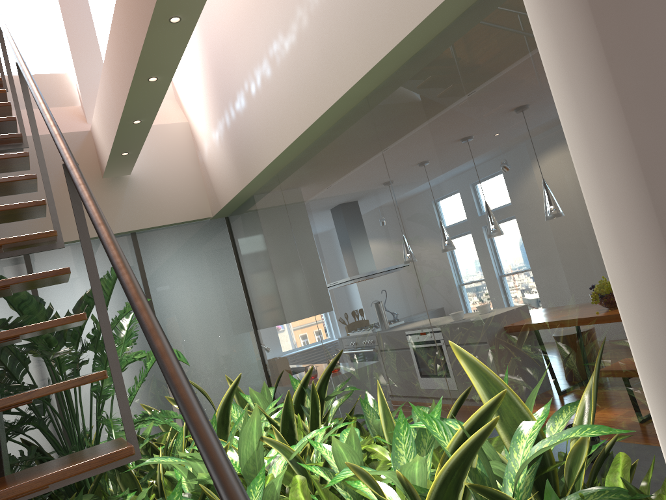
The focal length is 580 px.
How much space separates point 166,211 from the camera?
4551 millimetres

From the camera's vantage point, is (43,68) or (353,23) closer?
(353,23)

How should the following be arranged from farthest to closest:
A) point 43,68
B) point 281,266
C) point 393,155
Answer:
1. point 43,68
2. point 281,266
3. point 393,155

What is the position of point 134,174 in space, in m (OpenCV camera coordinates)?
(-1.55, -0.59, 4.49)

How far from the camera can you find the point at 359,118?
2.85 m

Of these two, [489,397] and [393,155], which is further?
[393,155]

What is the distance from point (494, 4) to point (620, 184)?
1.55 metres

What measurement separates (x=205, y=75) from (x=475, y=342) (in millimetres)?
2884

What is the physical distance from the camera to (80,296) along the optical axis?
4.24 m

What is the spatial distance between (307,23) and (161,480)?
2.18 m

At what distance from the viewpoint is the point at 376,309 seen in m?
3.07

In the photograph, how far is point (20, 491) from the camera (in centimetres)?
112

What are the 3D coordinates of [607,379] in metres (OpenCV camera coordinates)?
(0.90, 0.43, 1.90)

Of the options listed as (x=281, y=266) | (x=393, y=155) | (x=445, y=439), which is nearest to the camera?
(x=445, y=439)

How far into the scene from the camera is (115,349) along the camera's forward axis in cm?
134

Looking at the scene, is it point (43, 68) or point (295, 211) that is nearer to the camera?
point (295, 211)

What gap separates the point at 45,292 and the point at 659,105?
429 cm

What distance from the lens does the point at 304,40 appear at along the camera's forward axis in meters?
2.88

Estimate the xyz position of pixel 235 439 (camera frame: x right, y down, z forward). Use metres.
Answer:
(-0.58, 1.12, 3.42)

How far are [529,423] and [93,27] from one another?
4515mm

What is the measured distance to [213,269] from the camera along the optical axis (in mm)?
4717

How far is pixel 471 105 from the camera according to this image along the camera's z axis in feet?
7.16

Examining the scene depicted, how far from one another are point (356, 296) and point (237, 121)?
4.91 feet
